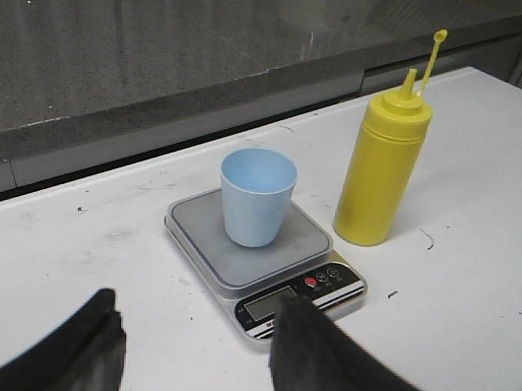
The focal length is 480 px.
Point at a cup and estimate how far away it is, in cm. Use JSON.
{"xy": [258, 177], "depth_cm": 50.8}
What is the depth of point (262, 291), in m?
0.478
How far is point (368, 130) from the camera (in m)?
0.482
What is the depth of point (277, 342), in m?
0.121
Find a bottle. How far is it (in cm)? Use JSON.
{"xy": [398, 117], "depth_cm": 46.0}
